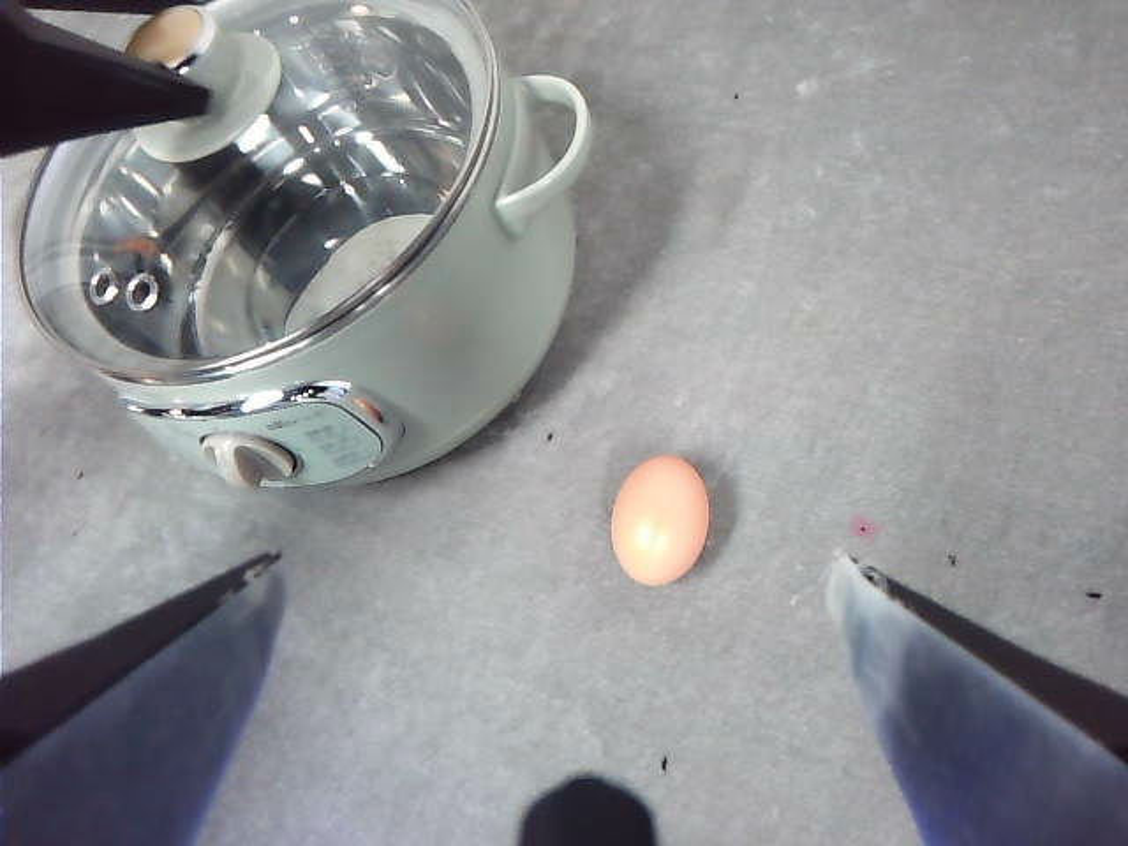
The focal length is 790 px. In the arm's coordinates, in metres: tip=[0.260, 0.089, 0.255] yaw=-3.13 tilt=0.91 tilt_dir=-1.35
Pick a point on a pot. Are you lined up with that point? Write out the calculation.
Pot: pixel (311, 277)
Spot straight below the gripper: (718, 773)
Offset right in the picture ≈ -0.215 m
Offset up in the picture ≈ 0.267 m
Picture right, in the arm's axes = (cos(yaw), sin(yaw)) = (cos(-3.13), sin(-3.13)) = (-1.000, -0.012)
Picture up, in the arm's axes = (-sin(yaw), cos(yaw)) = (0.012, -1.000)
Move = offset right × picture right + offset up × picture up = -0.215 × (-1.000, -0.012) + 0.267 × (0.012, -1.000) = (0.218, -0.264) m
New position = tip + move = (0.260, 0.089) + (0.218, -0.264) = (0.478, -0.175) m
Distance to move = √(0.218² + (-0.264)²) = 0.342 m
Lined up (within 0.02 m)? 0.342 ≥ 0.02, so no
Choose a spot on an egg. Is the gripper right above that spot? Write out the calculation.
Egg: pixel (660, 519)
Spot straight below the gripper: (718, 773)
Offset right in the picture ≈ -0.014 m
Offset up in the picture ≈ 0.096 m
Picture right, in the arm's axes = (cos(yaw), sin(yaw)) = (cos(-3.13), sin(-3.13)) = (-1.000, -0.012)
Picture up, in the arm's axes = (-sin(yaw), cos(yaw)) = (0.012, -1.000)
Move = offset right × picture right + offset up × picture up = -0.014 × (-1.000, -0.012) + 0.096 × (0.012, -1.000) = (0.015, -0.096) m
New position = tip + move = (0.260, 0.089) + (0.015, -0.096) = (0.275, -0.007) m
Distance to move = √(0.015² + (-0.096)²) = 0.097 m
Lined up (within 0.02 m)? 0.097 ≥ 0.02, so no
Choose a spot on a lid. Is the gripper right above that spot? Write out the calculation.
Lid: pixel (198, 247)
Spot straight below the gripper: (718, 773)
Offset right in the picture ≈ -0.248 m
Offset up in the picture ≈ 0.251 m
Picture right, in the arm's axes = (cos(yaw), sin(yaw)) = (cos(-3.13), sin(-3.13)) = (-1.000, -0.012)
Picture up, in the arm's axes = (-sin(yaw), cos(yaw)) = (0.012, -1.000)
Move = offset right × picture right + offset up × picture up = -0.248 × (-1.000, -0.012) + 0.251 × (0.012, -1.000) = (0.251, -0.248) m
New position = tip + move = (0.260, 0.089) + (0.251, -0.248) = (0.511, -0.159) m
Distance to move = √(0.251² + (-0.248)²) = 0.353 m
Lined up (within 0.02 m)? 0.353 ≥ 0.02, so no
